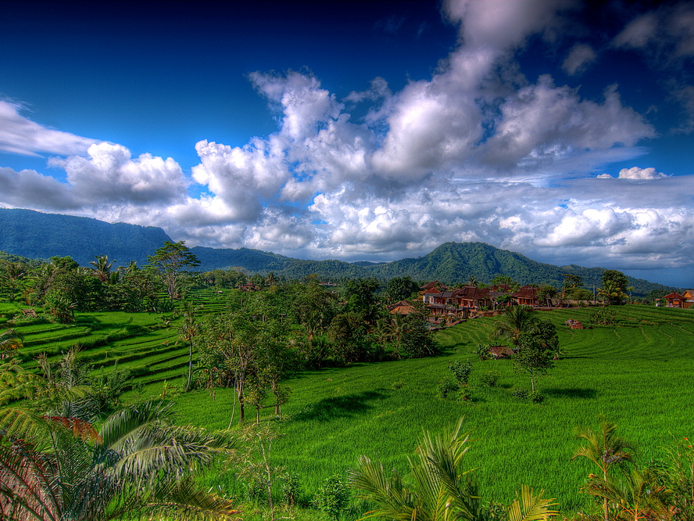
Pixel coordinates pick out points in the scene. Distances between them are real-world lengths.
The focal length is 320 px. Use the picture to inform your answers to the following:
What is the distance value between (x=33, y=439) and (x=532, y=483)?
12.8 meters

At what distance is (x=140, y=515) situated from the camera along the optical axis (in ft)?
16.0

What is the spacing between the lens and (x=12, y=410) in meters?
3.55

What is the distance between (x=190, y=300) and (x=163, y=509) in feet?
233

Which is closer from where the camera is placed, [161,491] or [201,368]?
[161,491]

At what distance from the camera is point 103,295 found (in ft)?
169

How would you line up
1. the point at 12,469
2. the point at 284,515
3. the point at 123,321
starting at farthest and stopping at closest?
the point at 123,321
the point at 284,515
the point at 12,469

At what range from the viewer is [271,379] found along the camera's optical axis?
1852 cm

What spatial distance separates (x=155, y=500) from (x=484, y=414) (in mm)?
17169

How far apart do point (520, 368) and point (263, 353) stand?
1751cm

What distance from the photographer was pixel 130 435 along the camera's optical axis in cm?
549

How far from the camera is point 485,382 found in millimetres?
22779

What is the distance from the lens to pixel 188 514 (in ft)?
16.7

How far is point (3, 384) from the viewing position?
14.9ft

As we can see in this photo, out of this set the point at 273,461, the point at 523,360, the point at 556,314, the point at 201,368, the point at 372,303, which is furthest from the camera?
the point at 372,303

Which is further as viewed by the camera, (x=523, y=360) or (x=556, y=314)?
(x=556, y=314)

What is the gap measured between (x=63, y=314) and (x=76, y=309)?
33.7ft

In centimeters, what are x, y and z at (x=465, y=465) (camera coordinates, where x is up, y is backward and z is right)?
(-788, -1215, 454)

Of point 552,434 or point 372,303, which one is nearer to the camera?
point 552,434

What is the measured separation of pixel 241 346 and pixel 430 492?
52.6ft

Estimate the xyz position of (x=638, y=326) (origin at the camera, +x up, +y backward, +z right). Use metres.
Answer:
(-9.06, -42.83, 39.32)

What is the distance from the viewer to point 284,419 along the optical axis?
17518mm

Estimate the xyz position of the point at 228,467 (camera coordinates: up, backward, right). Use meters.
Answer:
(-4.96, -7.57, -2.82)
